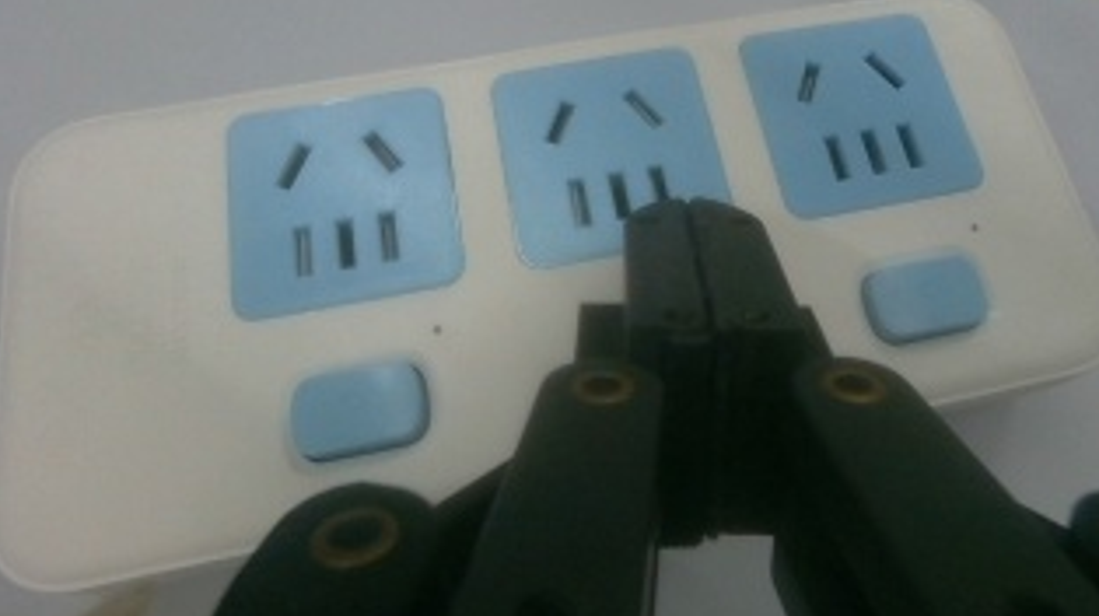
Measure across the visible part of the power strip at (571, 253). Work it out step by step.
True size ≈ 16.2 cm
Edges: (1, 372), (1053, 154)
Size in pixels = √((1053 − 1)² + (372 − 154)²) = 1074 px
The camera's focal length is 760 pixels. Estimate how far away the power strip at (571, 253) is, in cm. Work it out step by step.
Depth = focal length × true size ÷ size in pixels = 760 × 16.2 ÷ 1074 = 11.5 cm
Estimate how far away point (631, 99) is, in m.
0.124
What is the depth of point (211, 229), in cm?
11.3
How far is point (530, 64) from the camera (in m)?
0.126
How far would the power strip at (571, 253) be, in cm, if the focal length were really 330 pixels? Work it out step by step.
Depth = focal length × true size ÷ size in pixels = 330 × 16.2 ÷ 1074 = 5.0 cm
